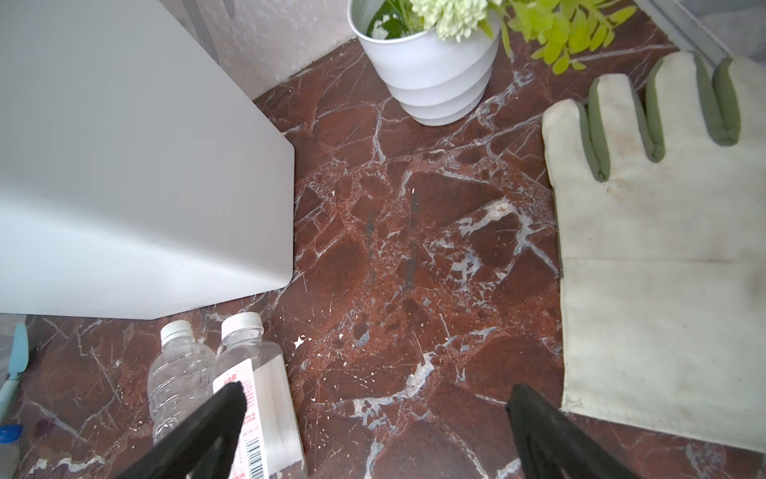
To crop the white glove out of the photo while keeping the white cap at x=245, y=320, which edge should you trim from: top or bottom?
top
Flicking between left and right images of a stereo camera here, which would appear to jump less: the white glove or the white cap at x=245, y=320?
the white cap
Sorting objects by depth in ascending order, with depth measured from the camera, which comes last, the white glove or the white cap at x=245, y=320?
the white cap
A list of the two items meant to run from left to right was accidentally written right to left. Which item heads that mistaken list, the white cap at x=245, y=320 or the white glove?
the white glove
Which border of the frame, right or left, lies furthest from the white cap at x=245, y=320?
right
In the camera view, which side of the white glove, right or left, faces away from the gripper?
right
